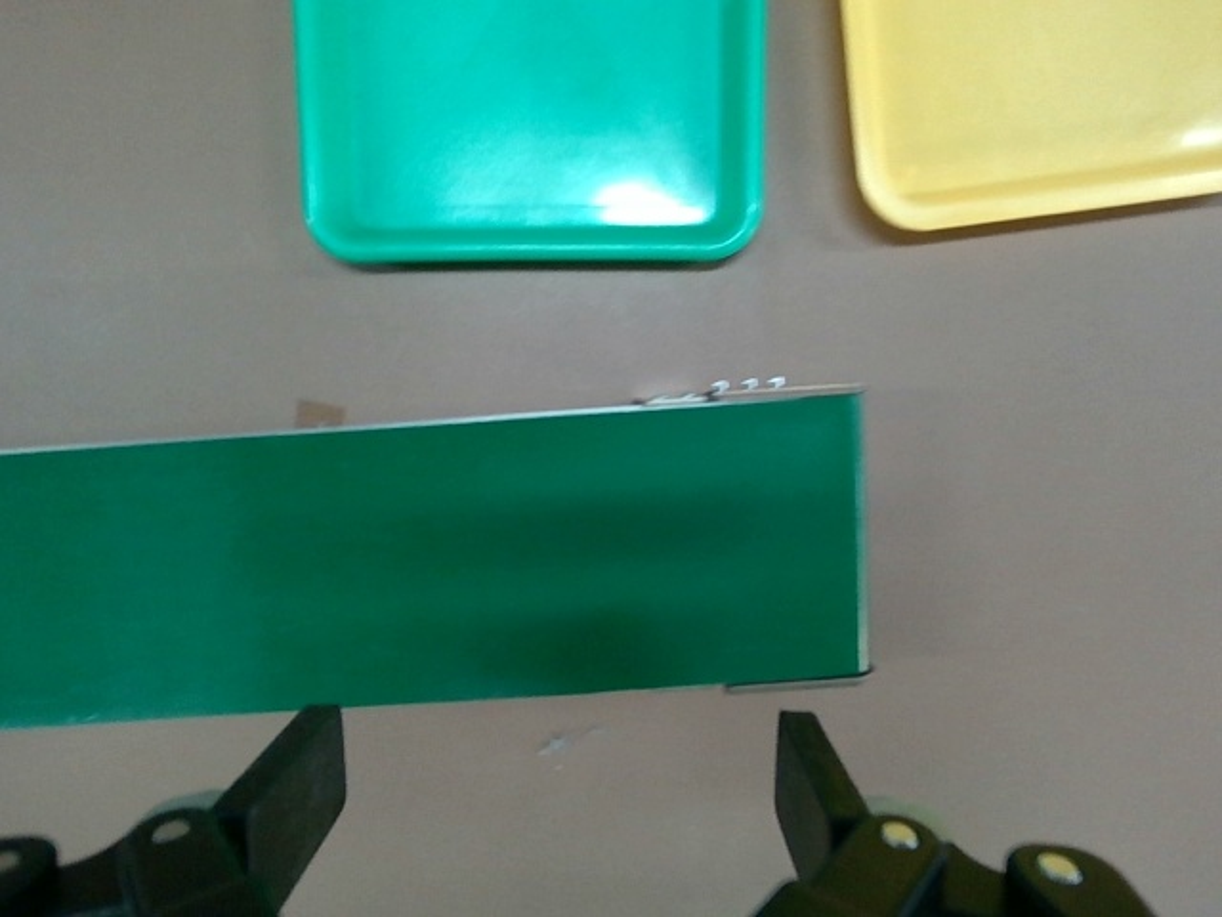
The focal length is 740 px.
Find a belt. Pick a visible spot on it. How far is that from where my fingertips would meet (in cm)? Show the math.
Where the fingertips would meet: at (567, 730), depth ≈ 16.4 cm
Belt: at (419, 575), depth ≈ 38.2 cm
Forward = object depth − fingertip depth = 38.2 − 16.4 = 21.8 cm
Right of the fingertips ≈ -9.1 cm
Down from the fingertips ≈ -0.1 cm
Total distance = √(forward² + right² + down²) = √(21.8² + (-9.1)² + (-0.1)²) = 23.6 cm
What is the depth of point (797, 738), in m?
0.134
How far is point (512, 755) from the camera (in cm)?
46.9
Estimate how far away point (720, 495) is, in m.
0.378
